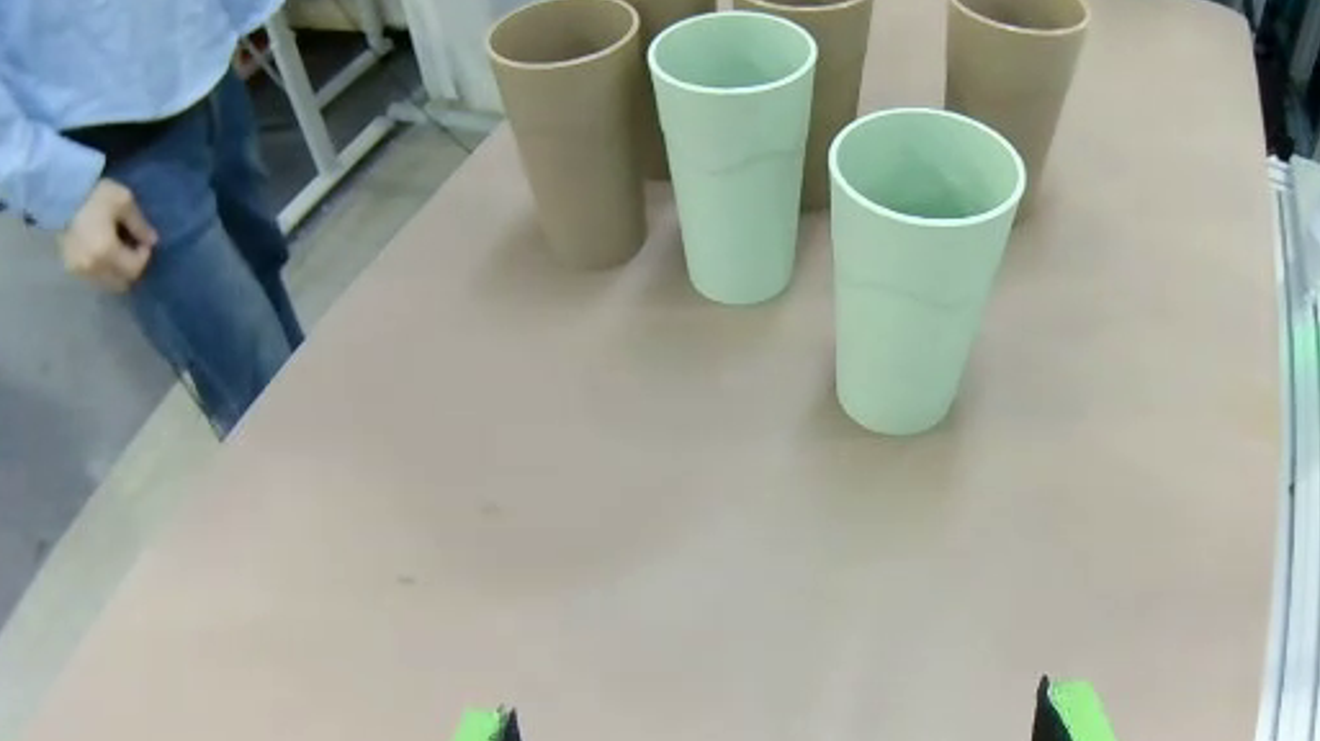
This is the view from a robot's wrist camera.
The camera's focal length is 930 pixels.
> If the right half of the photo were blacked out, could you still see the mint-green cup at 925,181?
no
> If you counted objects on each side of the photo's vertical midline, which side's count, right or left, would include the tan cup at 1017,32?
right
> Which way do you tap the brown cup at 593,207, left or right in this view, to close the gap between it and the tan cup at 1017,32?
right
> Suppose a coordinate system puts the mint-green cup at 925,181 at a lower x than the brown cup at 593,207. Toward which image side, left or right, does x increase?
left
